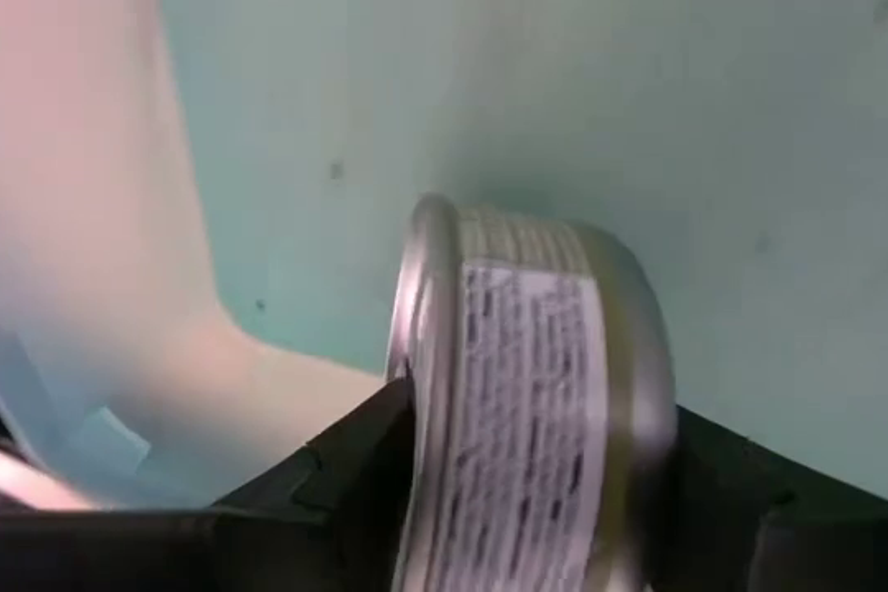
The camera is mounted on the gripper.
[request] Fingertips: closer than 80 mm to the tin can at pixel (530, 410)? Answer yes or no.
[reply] yes
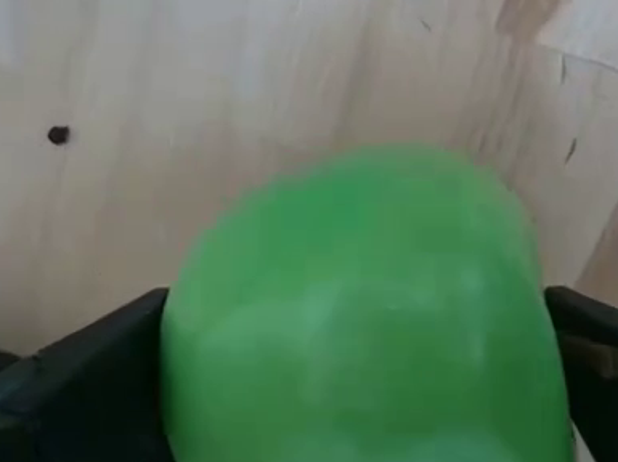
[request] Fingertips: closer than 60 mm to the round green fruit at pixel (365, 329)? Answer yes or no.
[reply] yes
